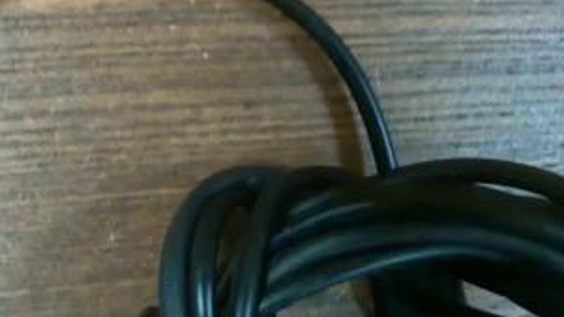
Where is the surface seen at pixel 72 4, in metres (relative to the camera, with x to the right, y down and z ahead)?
(-0.034, -0.025, 0.094)

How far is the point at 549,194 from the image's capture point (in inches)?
4.04

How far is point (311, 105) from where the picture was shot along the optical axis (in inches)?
4.23

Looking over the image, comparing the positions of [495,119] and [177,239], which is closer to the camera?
[177,239]

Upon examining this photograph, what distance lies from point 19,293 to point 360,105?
2.58 inches

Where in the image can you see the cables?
(454, 246)

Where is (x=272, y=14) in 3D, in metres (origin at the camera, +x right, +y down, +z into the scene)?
(-0.002, -0.025, 0.104)

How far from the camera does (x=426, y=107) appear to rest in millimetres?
114

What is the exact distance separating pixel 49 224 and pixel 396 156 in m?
0.06

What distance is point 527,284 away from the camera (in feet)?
0.32

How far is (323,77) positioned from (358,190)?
0.073 ft

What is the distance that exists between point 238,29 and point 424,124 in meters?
0.04

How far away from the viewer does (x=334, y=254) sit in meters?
0.09

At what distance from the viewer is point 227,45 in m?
0.10

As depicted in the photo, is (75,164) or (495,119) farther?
(495,119)

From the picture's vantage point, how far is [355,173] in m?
0.10

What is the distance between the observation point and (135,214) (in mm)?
101
